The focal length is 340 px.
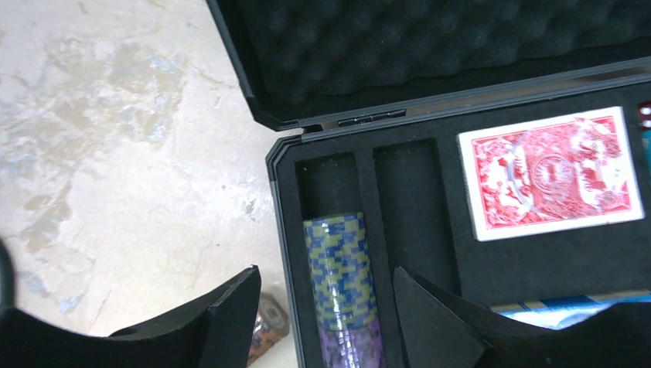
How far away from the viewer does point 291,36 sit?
214 mm

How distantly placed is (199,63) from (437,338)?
11.17 inches

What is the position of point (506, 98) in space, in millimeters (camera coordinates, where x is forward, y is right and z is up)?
(203, 111, 52)

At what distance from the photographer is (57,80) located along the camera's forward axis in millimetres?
309

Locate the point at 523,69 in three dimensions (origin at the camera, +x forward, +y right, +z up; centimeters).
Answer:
(20.1, 12.0, 6.9)

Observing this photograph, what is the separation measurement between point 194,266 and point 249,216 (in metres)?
0.07

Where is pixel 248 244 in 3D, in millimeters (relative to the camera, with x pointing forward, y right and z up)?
(278, -63, -50)

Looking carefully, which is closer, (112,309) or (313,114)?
(313,114)

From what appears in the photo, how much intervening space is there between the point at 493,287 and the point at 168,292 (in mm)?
254

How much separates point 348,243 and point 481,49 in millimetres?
143

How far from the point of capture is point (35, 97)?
1.025ft

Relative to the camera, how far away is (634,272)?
7.31 inches

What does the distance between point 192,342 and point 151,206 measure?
255 millimetres

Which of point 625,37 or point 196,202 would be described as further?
point 196,202

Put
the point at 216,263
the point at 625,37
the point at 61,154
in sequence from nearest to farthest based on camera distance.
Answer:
the point at 625,37 < the point at 216,263 < the point at 61,154

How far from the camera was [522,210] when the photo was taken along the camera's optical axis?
191mm

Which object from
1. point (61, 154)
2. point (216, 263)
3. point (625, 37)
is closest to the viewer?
point (625, 37)

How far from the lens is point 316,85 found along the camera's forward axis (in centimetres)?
22.1

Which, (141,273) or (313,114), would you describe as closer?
(313,114)

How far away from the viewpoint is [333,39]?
21.4 centimetres

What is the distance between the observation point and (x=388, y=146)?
8.47 inches

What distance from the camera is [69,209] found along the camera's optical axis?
30.4 centimetres

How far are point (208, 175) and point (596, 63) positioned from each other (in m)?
0.28
